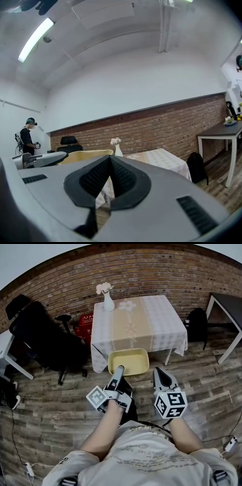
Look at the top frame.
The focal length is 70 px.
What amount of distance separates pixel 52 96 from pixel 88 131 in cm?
201.2

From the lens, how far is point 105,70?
4.853 ft

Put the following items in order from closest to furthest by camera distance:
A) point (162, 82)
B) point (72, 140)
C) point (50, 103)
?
point (162, 82) < point (72, 140) < point (50, 103)

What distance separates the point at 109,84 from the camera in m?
1.386

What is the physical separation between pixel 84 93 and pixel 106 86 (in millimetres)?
558

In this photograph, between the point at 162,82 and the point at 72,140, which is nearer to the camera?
the point at 162,82

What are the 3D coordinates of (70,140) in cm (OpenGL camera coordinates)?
(-109.1, -43.2, -130.6)

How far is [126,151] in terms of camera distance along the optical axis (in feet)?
4.118

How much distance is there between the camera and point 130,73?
134.4 centimetres

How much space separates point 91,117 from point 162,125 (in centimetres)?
133.7

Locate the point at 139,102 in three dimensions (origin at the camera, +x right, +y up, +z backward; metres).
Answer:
(0.327, 0.320, -1.218)

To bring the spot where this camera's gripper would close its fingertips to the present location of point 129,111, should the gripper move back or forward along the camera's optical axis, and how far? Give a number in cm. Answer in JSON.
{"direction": "forward", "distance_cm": 112.6}

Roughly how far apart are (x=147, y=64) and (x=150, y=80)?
1.541ft

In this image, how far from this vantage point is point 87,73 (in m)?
1.577

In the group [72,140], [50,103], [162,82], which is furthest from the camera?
[50,103]

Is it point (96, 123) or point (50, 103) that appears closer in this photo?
point (96, 123)

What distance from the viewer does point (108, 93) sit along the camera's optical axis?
1.355m

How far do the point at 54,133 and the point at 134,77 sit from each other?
2.735 metres

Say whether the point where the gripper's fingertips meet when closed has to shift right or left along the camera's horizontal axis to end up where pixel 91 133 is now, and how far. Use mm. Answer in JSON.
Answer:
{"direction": "left", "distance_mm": 594}

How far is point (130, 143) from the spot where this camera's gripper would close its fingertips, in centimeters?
123.3

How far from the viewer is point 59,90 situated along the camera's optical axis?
1.725m

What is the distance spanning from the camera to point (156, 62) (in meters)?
1.282

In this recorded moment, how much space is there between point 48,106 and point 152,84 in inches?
124.22

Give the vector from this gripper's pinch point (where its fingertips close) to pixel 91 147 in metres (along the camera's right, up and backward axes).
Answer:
(-0.604, -0.516, -1.281)

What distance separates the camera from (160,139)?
1186 millimetres

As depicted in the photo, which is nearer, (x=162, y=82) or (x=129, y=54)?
(x=162, y=82)

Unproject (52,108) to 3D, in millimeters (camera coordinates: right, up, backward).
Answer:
(-2217, 412, -1675)
